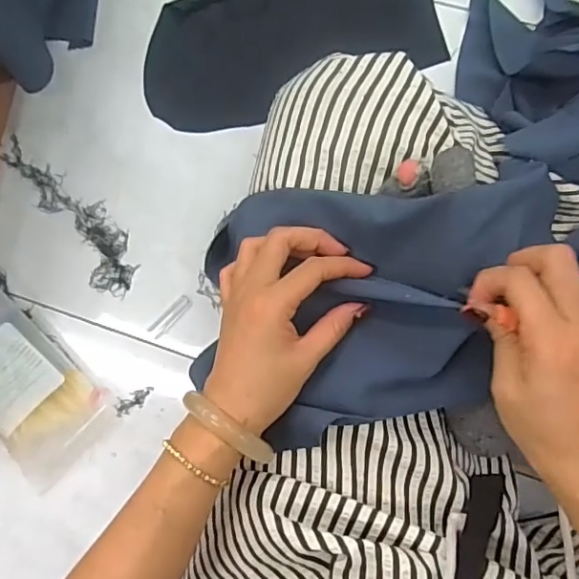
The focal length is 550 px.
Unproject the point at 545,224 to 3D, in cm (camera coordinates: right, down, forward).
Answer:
(20.6, -5.3, 44.5)

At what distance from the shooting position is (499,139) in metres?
0.46

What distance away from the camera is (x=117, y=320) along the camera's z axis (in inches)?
21.61

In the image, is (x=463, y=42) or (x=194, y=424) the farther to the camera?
(x=463, y=42)

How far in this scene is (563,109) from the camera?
1.501ft

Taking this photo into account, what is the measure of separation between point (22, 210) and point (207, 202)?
7.77 inches

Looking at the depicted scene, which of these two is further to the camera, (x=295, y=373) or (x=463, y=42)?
(x=463, y=42)

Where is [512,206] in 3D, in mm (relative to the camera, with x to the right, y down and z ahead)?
(144, -53, 356)

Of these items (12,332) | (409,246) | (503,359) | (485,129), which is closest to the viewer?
(503,359)

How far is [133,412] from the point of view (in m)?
0.54

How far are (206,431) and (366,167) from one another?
20.1 cm

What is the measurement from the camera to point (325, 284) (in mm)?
358

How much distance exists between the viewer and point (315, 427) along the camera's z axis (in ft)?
1.17

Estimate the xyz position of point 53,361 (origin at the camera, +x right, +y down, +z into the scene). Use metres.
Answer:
(-0.230, 0.070, 0.534)

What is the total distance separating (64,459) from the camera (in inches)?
21.29

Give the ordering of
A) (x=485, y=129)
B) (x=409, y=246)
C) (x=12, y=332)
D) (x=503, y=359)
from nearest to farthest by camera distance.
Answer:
(x=503, y=359) → (x=409, y=246) → (x=485, y=129) → (x=12, y=332)

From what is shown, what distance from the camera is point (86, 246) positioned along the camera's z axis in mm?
554

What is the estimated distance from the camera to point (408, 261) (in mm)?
361

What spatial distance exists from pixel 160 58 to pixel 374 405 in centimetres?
41.2

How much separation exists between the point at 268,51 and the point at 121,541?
0.46 m

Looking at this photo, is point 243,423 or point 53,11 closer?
point 243,423

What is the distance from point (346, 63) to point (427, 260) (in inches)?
6.38

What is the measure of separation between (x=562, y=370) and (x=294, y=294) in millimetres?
154
